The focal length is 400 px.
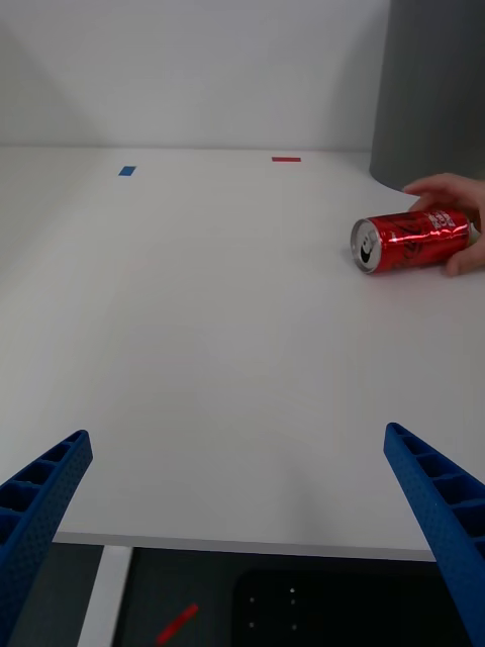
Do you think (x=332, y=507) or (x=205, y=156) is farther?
(x=205, y=156)

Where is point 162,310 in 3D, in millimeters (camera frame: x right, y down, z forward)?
(-70, -13, 352)

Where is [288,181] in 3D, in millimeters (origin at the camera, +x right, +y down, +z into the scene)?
(68, -205, 565)

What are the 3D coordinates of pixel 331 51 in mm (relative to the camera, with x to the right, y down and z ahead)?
(130, -392, 562)

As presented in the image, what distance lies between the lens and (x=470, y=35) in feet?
1.307

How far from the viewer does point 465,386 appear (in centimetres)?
28.7

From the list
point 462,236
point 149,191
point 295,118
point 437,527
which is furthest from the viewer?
point 295,118

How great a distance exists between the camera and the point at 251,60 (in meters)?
0.573

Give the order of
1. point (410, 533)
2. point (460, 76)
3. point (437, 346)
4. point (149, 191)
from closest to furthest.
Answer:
point (410, 533) → point (437, 346) → point (460, 76) → point (149, 191)

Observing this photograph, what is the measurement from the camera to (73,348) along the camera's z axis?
12.51 inches

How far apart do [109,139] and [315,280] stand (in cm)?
48.0

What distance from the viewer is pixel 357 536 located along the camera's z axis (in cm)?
21.1

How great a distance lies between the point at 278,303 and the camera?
359mm

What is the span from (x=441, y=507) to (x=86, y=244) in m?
0.425

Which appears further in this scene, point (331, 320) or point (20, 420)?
point (331, 320)

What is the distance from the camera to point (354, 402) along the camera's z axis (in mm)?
277

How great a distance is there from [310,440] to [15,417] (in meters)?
0.199

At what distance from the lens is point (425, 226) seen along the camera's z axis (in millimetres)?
367

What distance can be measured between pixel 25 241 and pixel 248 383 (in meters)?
0.320

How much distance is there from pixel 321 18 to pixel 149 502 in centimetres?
63.0

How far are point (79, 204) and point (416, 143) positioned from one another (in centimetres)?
43.2

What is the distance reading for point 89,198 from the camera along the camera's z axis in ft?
1.709

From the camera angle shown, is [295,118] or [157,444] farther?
[295,118]
